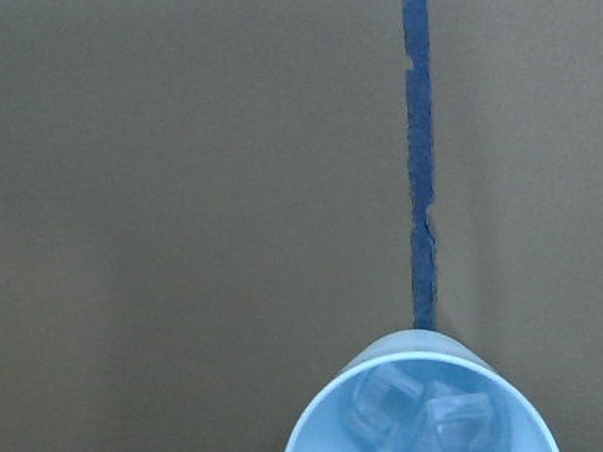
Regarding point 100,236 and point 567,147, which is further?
point 100,236

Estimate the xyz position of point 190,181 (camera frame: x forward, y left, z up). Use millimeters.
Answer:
(276, 45, 18)

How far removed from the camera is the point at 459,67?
0.842ft

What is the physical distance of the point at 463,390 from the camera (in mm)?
259

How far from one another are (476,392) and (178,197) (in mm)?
140

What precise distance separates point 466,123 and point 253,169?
86 millimetres

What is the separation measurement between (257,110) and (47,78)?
0.09 m

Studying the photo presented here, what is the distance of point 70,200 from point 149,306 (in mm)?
55

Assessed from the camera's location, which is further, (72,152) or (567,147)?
(72,152)

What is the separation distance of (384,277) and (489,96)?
0.08 meters

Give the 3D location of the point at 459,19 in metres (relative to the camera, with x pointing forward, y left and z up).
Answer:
(0.256, -0.061, 0.080)

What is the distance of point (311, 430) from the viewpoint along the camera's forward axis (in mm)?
203

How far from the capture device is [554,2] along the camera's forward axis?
25.0 cm

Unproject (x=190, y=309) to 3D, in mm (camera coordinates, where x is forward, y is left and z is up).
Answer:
(279, 45, -34)

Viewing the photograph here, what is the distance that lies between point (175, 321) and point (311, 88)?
0.358 feet

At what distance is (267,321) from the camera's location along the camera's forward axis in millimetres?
274

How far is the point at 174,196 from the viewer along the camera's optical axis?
277 mm

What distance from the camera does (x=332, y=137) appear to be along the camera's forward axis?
26.6 centimetres

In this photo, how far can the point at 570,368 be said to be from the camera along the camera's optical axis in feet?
0.84

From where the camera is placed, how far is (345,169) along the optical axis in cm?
26.6

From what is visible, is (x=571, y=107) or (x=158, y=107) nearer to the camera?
(x=571, y=107)
